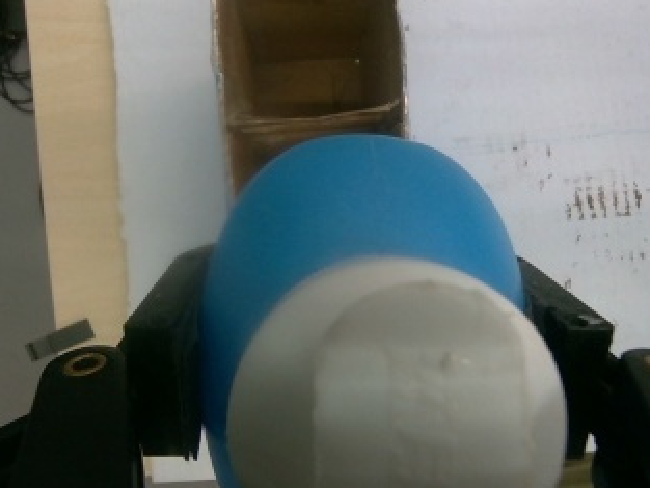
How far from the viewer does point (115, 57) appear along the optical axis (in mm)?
419

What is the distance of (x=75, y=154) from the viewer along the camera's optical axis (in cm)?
43.0

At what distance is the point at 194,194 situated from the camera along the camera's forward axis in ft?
1.39

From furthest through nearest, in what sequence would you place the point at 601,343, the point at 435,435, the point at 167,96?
1. the point at 167,96
2. the point at 601,343
3. the point at 435,435

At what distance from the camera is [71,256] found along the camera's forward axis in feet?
1.42

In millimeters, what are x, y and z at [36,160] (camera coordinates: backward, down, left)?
(-1065, -204, 709)

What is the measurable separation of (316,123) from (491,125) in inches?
8.58

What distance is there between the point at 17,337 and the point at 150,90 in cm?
96.3

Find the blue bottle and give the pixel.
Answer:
[360,233]

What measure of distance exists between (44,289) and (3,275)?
11.2 cm

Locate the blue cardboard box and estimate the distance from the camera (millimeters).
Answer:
[308, 67], 414 millimeters

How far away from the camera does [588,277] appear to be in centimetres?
43.7

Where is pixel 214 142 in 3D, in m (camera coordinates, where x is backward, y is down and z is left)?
(-0.422, -0.096, 0.105)

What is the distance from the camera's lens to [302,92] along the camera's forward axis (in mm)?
415

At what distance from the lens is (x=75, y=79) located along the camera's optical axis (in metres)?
0.43

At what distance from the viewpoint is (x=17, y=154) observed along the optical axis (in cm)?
106.3

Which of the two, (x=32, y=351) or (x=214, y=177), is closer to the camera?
(x=214, y=177)

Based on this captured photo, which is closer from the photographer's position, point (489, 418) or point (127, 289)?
point (489, 418)

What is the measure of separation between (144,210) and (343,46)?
23.6 cm
